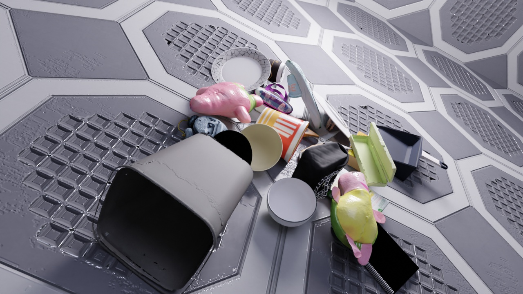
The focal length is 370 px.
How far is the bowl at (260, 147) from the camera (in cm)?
95.2
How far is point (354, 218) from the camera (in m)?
0.848
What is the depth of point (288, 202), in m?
0.828
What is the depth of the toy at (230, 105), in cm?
101.3
